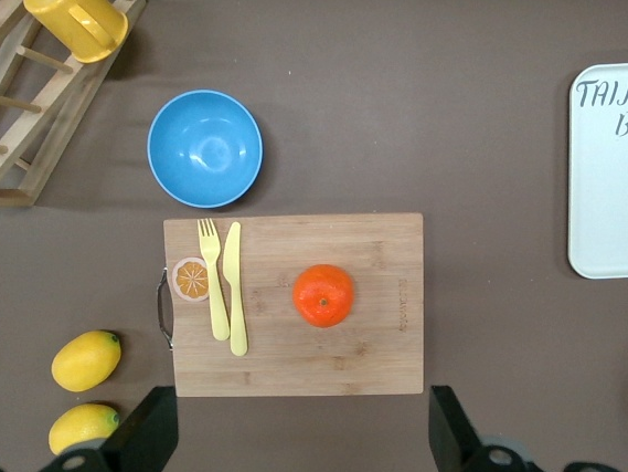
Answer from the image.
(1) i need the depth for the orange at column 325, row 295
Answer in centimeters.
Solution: 49.0 cm from the camera.
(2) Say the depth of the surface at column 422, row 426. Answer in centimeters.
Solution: The depth is 57.1 cm.
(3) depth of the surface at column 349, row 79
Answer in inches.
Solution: Close to 20.9 in.
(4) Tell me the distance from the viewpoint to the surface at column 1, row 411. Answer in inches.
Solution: Maybe 23.8 in.
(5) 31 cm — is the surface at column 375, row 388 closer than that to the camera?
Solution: Nope
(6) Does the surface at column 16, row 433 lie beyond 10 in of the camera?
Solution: Yep
